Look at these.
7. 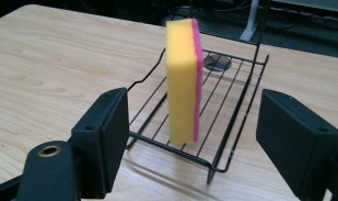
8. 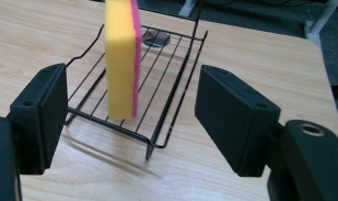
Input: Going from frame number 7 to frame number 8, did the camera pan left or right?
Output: right
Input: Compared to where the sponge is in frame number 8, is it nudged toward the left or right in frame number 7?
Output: right
